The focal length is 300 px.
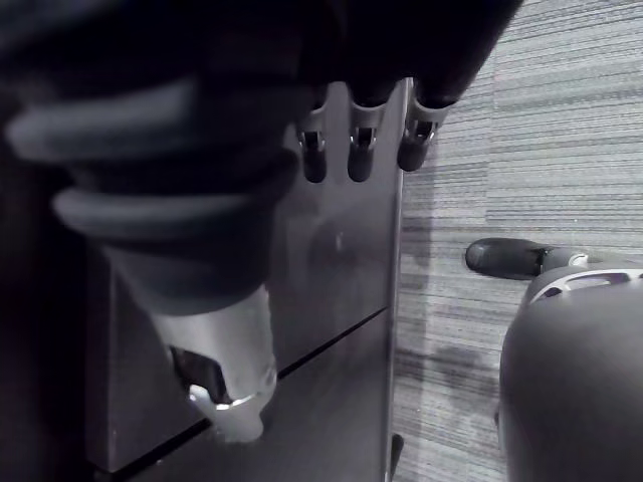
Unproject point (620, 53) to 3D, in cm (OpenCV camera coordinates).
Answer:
(48.3, -31.2, 45.6)

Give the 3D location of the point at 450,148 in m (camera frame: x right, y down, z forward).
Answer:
(0.260, -0.198, 0.574)

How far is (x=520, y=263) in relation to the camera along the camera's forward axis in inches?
20.09

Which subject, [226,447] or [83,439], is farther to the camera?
[226,447]

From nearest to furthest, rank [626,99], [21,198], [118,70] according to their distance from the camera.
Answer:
1. [118,70]
2. [21,198]
3. [626,99]

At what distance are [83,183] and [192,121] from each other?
0.064 ft

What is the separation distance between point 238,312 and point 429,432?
66.9 cm

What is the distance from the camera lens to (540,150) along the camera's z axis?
20.01 inches

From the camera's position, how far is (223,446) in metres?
0.126

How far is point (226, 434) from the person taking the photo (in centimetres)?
6.7

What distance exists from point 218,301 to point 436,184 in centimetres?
60.8

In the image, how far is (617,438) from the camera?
0.356 ft

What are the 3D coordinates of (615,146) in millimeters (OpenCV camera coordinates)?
(469, -165, 461)

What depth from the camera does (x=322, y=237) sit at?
0.193 m

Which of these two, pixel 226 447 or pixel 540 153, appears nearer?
pixel 226 447

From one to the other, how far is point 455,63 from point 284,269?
0.116 m

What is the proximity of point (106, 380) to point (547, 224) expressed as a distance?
619mm

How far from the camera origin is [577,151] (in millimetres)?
484

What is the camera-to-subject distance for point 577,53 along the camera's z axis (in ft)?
1.587

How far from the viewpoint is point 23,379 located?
0.063m

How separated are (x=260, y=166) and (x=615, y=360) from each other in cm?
16.1

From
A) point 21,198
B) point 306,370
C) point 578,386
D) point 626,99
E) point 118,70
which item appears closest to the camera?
point 118,70

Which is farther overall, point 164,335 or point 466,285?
point 466,285
